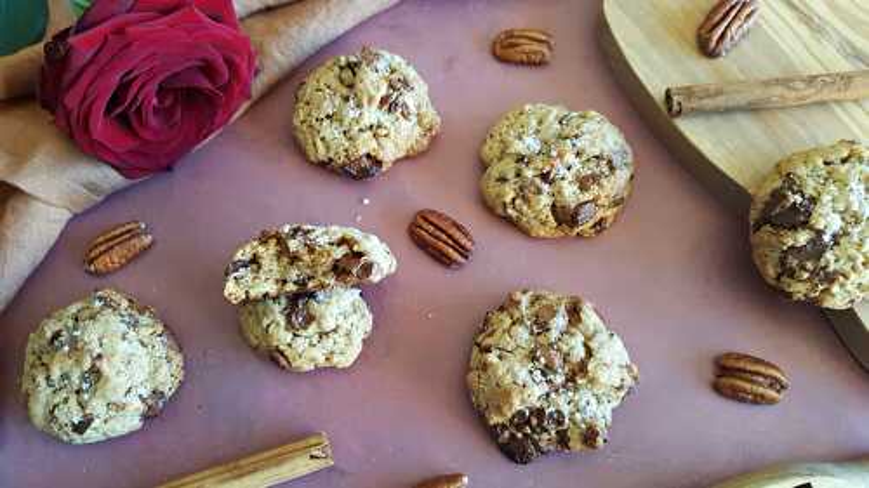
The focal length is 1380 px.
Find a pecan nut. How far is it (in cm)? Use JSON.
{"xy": [749, 379], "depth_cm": 57.4}
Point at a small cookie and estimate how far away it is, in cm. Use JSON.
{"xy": [548, 375], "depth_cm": 55.5}
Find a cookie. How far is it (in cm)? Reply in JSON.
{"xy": [305, 263], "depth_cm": 53.5}
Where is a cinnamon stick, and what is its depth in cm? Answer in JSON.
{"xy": [265, 468], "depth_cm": 54.5}
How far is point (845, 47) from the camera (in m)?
0.62
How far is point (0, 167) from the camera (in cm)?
57.8
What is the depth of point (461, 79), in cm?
63.3
